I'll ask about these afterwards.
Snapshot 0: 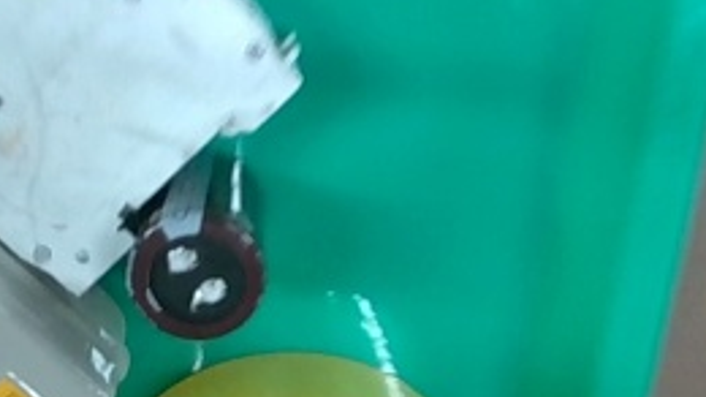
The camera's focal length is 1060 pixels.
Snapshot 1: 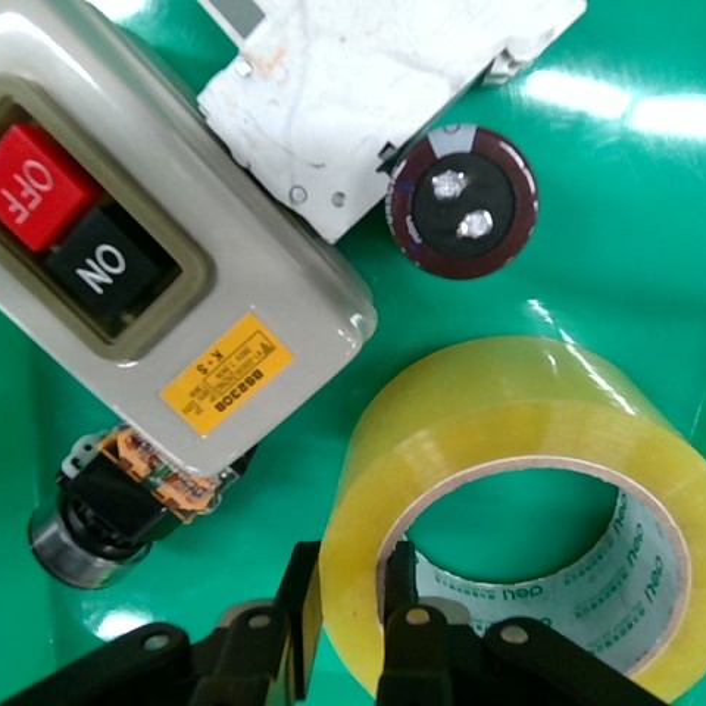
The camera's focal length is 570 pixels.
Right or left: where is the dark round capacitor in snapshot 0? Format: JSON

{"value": "left"}

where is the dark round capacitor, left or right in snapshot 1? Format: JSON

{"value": "right"}

